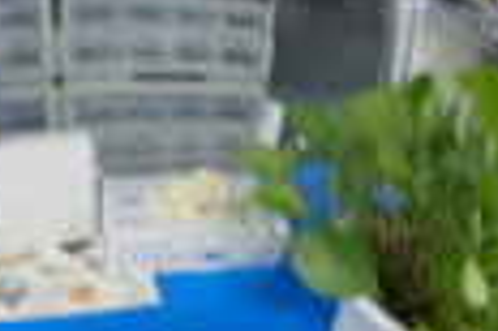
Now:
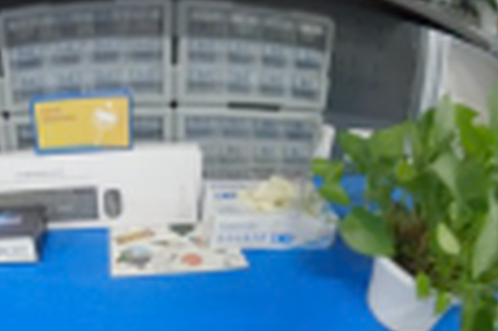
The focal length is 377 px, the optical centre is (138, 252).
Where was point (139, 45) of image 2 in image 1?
[9, 6]
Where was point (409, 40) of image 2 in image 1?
[376, 3]
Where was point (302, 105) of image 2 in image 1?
[238, 73]
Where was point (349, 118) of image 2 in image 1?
[302, 93]
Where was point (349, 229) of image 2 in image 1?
[306, 258]
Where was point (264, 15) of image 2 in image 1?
out of view
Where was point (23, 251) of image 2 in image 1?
out of view
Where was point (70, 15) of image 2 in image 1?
out of view
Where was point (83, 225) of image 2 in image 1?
out of view
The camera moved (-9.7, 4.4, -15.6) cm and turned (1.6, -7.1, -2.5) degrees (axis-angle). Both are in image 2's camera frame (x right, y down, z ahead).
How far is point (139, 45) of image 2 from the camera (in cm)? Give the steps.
Match in image 1: (9, 6)
Lens distortion: too large to triangulate
Depth ≈ 54.1 cm
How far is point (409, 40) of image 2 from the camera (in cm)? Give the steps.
Match in image 1: (376, 3)
Lens distortion: too large to triangulate
Depth ≈ 62.9 cm
